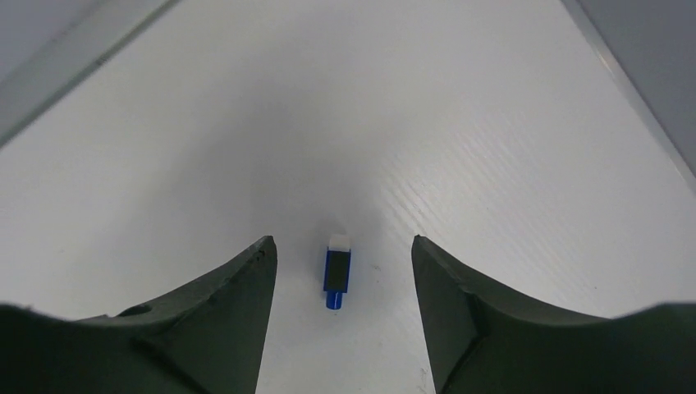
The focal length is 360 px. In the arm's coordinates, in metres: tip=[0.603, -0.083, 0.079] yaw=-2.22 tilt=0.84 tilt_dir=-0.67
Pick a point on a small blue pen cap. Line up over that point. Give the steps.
Small blue pen cap: at (336, 271)
Going straight down, the gripper lands at: (344, 225)
Gap right in the image ≈ -0.004 m
Gap up in the image ≈ -0.023 m
Image right, in the arm's axes = (cos(yaw), sin(yaw)) = (cos(-2.22), sin(-2.22)) = (-0.605, -0.797)
Image up, in the arm's axes = (-sin(yaw), cos(yaw)) = (0.797, -0.605)
Move = gap right × image right + gap up × image up = -0.004 × (-0.605, -0.797) + (-0.023) × (0.797, -0.605) = (-0.016, 0.017) m
New position = tip + move = (0.603, -0.083) + (-0.016, 0.017) = (0.587, -0.066) m
Distance to move = √((-0.016)² + 0.017²) = 0.023 m
Lined up before the move (within 0.02 m)? 0.023 ≥ 0.02, so no
